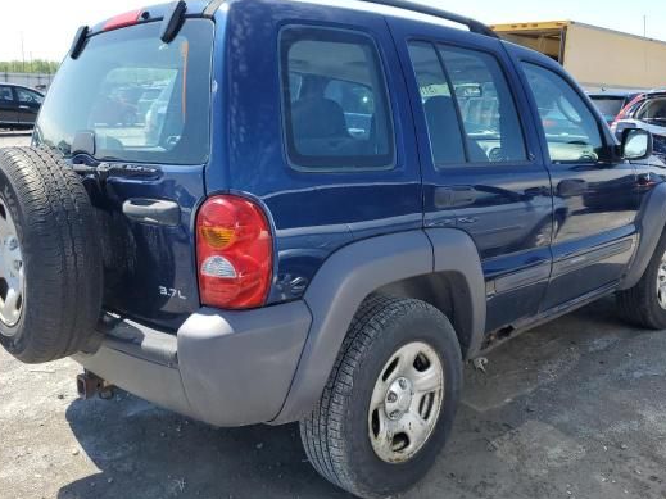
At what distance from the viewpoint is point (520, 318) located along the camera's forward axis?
3.37 m

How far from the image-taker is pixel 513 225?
3069mm

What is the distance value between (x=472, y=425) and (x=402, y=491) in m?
0.73

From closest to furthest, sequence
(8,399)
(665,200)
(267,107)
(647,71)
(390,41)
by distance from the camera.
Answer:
1. (267,107)
2. (390,41)
3. (8,399)
4. (665,200)
5. (647,71)

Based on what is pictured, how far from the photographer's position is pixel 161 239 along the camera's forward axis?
2232 mm

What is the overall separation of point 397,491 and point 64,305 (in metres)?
1.47

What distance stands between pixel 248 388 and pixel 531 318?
6.22 ft

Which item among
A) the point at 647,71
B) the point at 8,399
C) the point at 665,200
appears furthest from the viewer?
the point at 647,71

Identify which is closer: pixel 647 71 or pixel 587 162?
pixel 587 162

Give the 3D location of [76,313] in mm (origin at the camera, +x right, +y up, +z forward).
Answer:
(-885, -221, 2237)

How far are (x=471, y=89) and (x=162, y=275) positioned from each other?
5.58 feet

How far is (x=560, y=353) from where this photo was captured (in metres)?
4.22

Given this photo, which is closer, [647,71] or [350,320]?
[350,320]

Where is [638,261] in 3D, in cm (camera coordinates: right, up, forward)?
(200, -7, 424)

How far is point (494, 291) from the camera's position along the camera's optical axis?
304 centimetres

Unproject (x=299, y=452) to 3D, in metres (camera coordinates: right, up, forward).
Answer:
(-0.15, -0.94, 3.01)

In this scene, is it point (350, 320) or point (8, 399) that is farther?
point (8, 399)

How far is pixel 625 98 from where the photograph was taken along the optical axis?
9.86m

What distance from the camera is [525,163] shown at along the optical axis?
3198mm

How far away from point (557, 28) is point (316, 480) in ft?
38.9

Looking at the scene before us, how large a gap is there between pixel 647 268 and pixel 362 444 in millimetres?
2879

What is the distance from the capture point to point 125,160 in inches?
94.5

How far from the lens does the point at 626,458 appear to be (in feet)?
9.86
